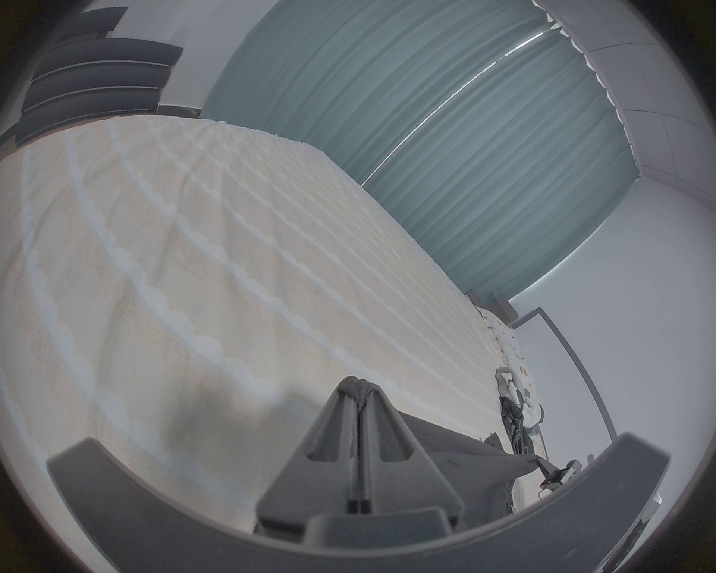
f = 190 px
[request] Find the depth of point [212, 275].
[reply] That's 15.6 cm.
[request] Find the depth of point [348, 332].
[reply] That's 24.4 cm.
[request] Find the depth of point [474, 343].
[reply] That's 69.8 cm.
